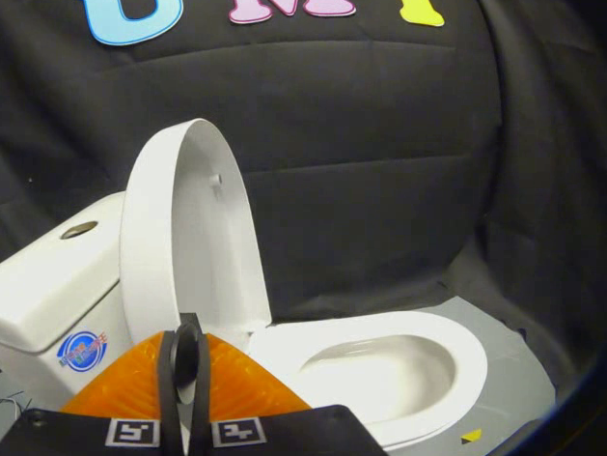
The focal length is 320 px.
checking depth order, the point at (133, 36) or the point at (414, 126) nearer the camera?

the point at (133, 36)

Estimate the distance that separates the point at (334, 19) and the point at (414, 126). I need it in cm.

about 38.7 centimeters

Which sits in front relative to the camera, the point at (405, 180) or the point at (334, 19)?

the point at (334, 19)

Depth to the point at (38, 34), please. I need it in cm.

about 51.5 centimeters

